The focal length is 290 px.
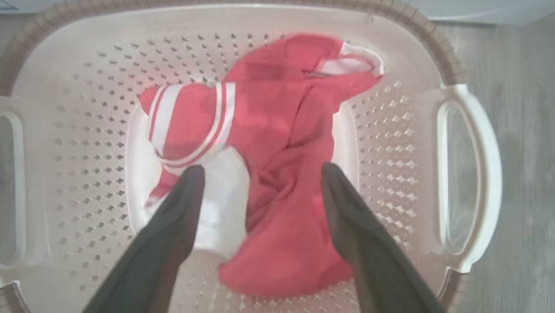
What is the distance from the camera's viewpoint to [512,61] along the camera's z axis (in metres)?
0.381

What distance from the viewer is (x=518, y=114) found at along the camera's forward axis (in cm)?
38.5

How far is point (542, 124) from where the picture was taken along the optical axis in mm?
387

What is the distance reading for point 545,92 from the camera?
1.276ft

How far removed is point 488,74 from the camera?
378 mm

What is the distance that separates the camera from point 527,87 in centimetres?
38.5
